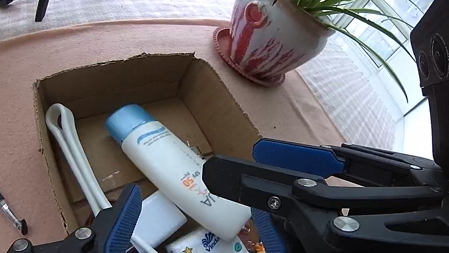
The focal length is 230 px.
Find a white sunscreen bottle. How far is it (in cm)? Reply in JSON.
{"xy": [165, 160], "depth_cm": 17.6}
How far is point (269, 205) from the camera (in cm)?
7.4
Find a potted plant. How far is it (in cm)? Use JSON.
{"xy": [273, 38], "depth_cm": 27.7}
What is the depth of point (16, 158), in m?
0.161
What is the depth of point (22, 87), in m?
0.197
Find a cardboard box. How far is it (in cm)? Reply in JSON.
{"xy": [128, 82], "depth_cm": 21.0}
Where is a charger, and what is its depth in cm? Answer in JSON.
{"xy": [158, 220], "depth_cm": 16.0}
